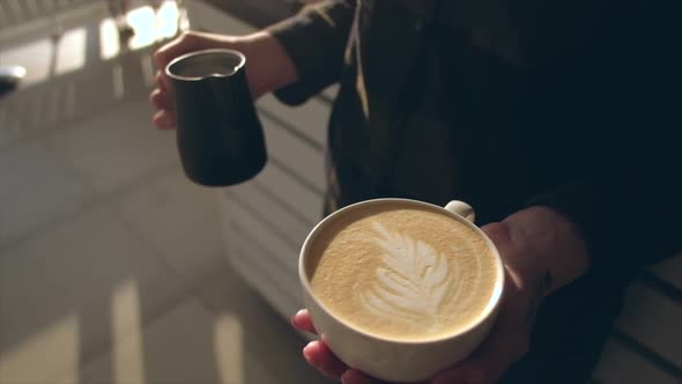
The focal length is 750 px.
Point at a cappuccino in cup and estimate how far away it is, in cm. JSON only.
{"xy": [403, 272], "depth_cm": 43.0}
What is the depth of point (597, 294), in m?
0.507
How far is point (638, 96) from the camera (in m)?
0.439
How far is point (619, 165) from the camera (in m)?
0.452
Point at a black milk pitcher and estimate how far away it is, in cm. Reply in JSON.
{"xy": [216, 118], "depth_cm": 55.3}
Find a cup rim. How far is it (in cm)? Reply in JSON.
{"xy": [416, 341], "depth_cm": 38.4}
